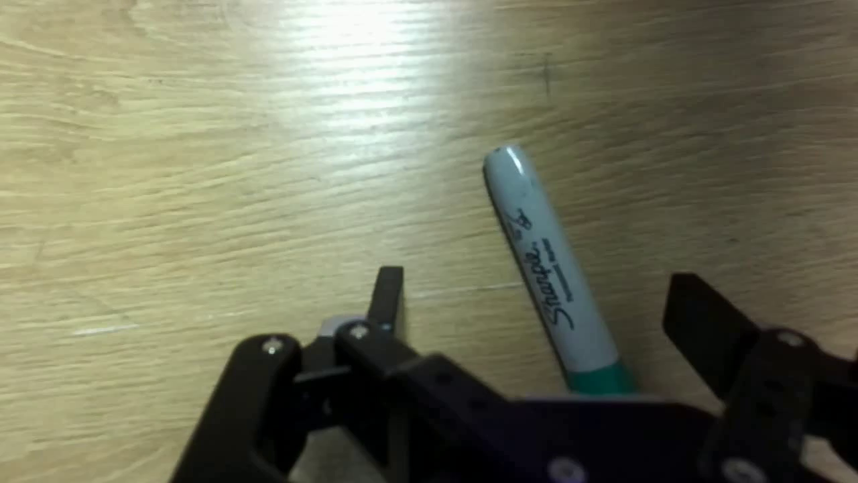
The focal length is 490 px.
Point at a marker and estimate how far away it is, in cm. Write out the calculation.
Position in the image: (597, 374)
Opposite edges: (528, 287), (578, 264)
Size in the image = sqrt((578 - 528)^2 + (287 - 264)^2) = 55 px
Real size ≈ 2.1 cm
Distance = focal length * real size / size in the image = 490 * 2.1 / 55 = 18.7 cm
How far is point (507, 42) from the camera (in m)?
0.202
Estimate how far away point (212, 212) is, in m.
0.192
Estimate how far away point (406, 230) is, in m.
0.199
